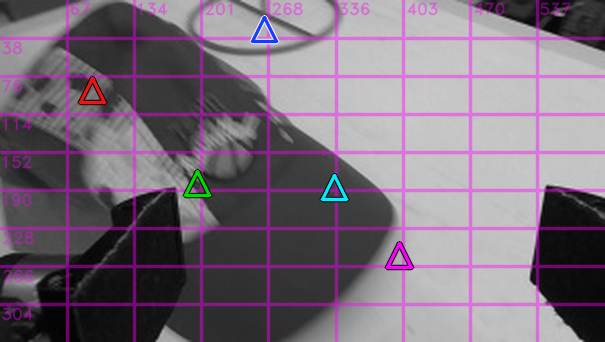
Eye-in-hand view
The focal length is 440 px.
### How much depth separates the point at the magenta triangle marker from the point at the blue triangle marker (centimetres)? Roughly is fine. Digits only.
21

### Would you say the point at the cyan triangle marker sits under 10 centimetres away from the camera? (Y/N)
N

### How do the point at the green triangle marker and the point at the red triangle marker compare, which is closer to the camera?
point at the green triangle marker

